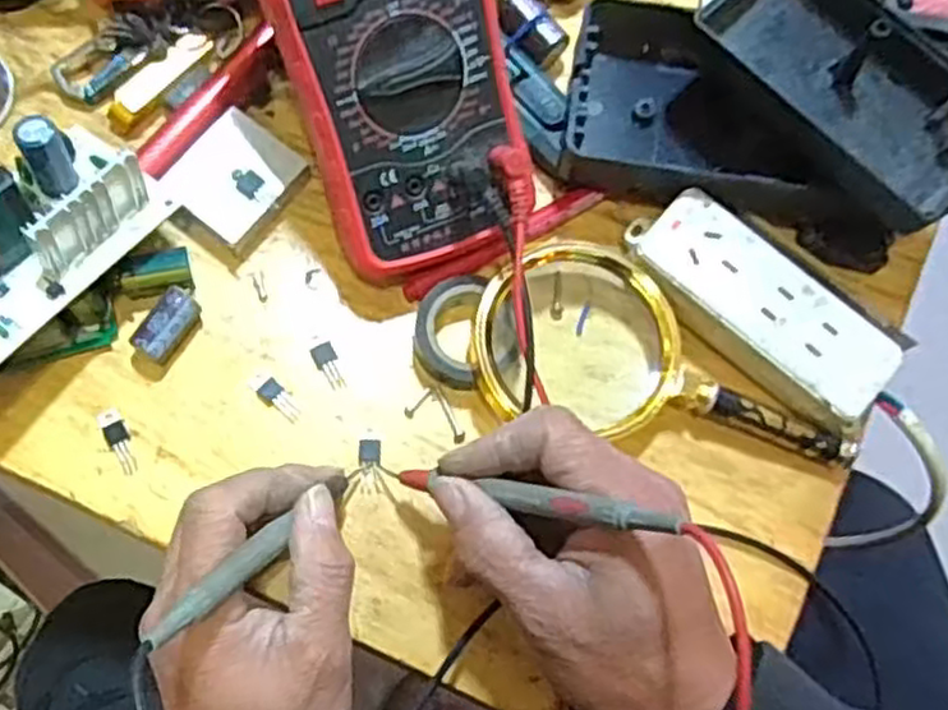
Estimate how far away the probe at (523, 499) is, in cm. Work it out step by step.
Endpoints: (398, 476), (682, 526)
Actual size ≈ 10.9 cm
Size in the image = sqrt((682 - 398)^2 + (526 - 476)^2) = 288 px
Focal length ≈ 890 px
Distance = focal length * actual size / size in the image = 890 * 10.9 / 288 = 33.7 cm
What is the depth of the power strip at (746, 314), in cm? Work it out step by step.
Endpoints: (637, 223), (871, 406)
Actual size ≈ 13.1 cm
Size in the image = sqrt((871 - 637)^2 + (406 - 223)^2) = 297 px
Distance = focal length * actual size / size in the image = 890 * 13.1 / 297 = 39.3 cm
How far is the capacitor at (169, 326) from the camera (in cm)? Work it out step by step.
Endpoints: (192, 291), (140, 358)
Actual size ≈ 3.8 cm
Size in the image = sqrt((192 - 140)^2 + (358 - 291)^2) = 85 px
Distance = focal length * actual size / size in the image = 890 * 3.8 / 85 = 39.8 cm
